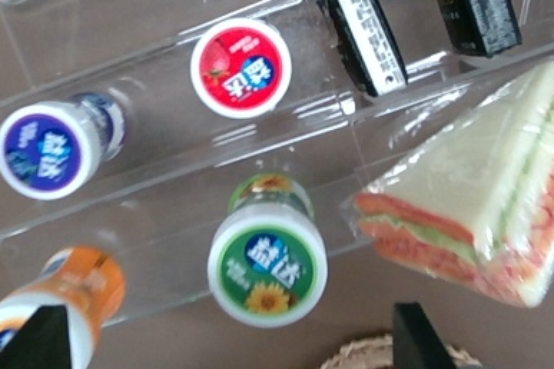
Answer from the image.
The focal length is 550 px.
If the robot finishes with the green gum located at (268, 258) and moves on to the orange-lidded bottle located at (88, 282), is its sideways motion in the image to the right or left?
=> Left
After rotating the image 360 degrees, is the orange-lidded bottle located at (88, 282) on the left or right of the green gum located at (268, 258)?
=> Left
